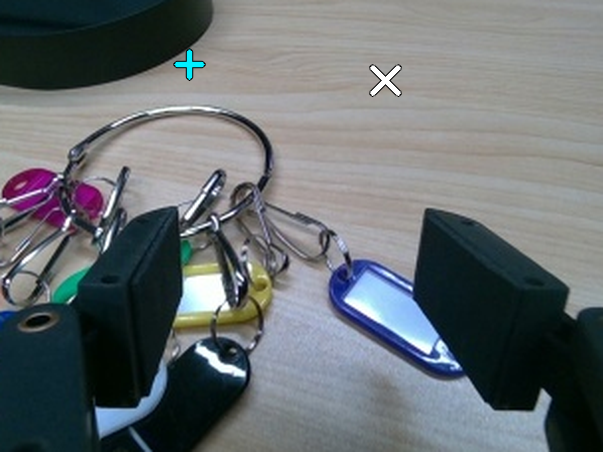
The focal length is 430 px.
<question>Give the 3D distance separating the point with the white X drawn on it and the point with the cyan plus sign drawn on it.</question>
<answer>10.5 centimeters.</answer>
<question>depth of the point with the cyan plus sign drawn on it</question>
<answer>23.1 centimeters.</answer>
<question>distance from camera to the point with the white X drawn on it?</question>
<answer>21.9 centimeters.</answer>
